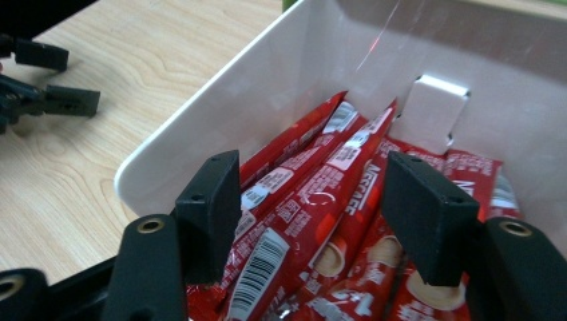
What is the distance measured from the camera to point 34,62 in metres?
0.29

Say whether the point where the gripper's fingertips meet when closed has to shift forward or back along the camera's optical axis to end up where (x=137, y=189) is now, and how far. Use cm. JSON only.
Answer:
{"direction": "back", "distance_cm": 1.8}

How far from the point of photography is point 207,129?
111 millimetres

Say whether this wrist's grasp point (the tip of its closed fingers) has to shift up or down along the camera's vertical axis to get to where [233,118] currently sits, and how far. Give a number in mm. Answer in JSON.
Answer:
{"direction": "up", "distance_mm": 24}

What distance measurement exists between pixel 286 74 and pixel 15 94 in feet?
0.69

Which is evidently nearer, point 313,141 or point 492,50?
point 492,50

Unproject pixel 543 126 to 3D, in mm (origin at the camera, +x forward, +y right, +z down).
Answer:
(127, 115, -15)

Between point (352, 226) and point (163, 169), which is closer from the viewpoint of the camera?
point (163, 169)

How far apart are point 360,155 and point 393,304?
0.07 meters

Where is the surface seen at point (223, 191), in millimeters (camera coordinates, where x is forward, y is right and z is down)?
(77, -16, 8)

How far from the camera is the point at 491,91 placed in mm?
131

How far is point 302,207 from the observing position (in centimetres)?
11.7

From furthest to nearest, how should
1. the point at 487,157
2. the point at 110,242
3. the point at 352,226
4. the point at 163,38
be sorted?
the point at 163,38
the point at 110,242
the point at 487,157
the point at 352,226

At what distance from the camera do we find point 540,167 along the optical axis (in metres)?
0.14

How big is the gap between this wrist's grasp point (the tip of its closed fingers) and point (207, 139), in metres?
0.04

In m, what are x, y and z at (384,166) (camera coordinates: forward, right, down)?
(0.152, 0.053, 0.003)

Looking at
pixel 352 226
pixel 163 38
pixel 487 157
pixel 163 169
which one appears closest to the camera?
pixel 163 169

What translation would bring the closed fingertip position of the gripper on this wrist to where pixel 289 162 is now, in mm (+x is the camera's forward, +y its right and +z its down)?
(28, -6, -5)

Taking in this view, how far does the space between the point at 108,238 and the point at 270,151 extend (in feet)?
0.46

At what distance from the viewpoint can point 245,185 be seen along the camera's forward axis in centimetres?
13.1

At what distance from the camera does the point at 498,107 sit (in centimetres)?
13.4

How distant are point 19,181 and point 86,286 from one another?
0.24 m

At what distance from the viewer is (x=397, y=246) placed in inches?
3.55

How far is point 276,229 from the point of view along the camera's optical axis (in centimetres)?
10.9

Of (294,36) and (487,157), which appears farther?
(487,157)

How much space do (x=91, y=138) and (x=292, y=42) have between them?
0.21 meters

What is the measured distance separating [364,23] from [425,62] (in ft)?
0.12
